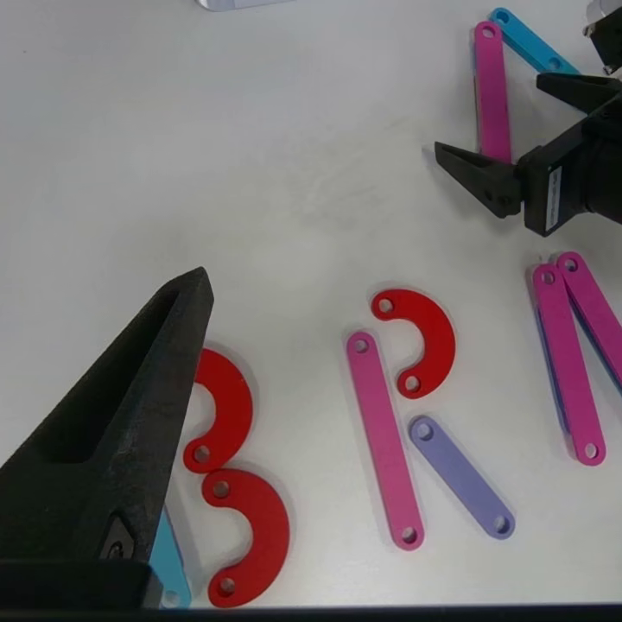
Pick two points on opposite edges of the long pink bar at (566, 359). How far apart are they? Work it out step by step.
True size ≈ 13.1 cm
Endpoints: (543, 265), (592, 465)
Apparent size = √((592 - 543)² + (465 - 265)²) = 206 px
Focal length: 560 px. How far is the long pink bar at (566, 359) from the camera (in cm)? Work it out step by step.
Distance from the camera = focal length · true size / apparent size = 560 · 13.1 / 206 = 35.6 cm
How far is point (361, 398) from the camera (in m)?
0.329
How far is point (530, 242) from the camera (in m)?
0.379
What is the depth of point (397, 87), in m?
0.387
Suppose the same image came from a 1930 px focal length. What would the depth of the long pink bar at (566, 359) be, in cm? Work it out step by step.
Distance from the camera = focal length · true size / apparent size = 1930 · 13.1 / 206 = 122.7 cm
